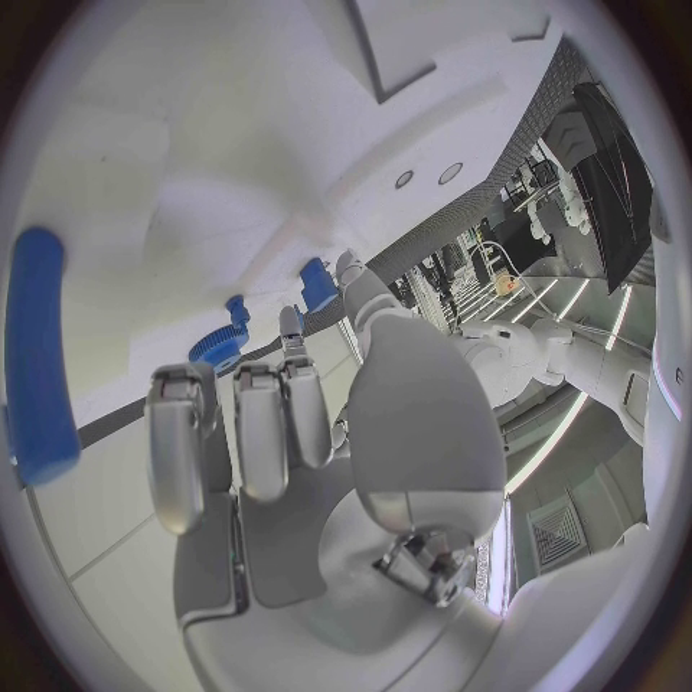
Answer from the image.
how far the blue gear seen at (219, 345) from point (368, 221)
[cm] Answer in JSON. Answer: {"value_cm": 14.7}
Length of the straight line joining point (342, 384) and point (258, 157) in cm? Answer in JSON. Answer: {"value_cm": 131.5}
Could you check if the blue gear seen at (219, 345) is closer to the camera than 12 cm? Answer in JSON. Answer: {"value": false}
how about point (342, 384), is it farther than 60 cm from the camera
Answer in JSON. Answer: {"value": true}
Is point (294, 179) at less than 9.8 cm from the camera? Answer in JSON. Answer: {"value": true}
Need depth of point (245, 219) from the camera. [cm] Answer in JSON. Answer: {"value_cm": 7.2}
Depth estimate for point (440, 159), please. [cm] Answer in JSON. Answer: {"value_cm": 9.0}
